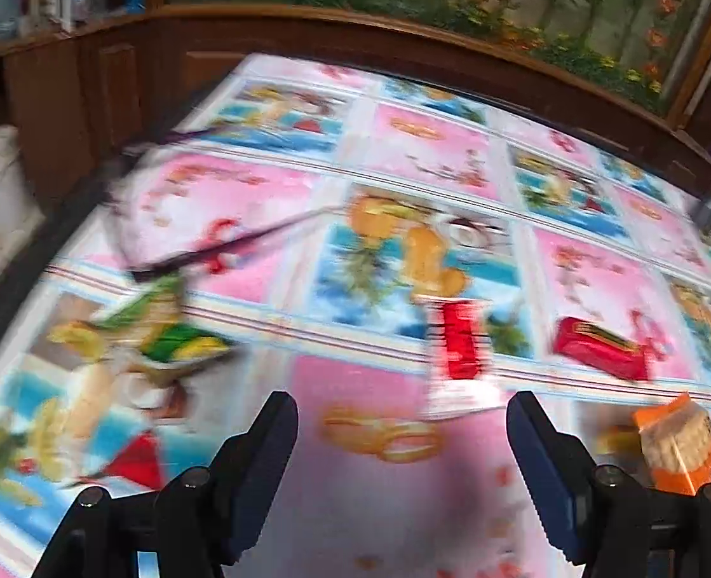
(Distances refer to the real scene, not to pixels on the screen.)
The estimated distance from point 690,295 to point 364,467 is 339 mm.
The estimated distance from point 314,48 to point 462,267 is 998 mm.
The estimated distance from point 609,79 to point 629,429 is 1291 mm.
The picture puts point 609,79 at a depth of 950 mm.
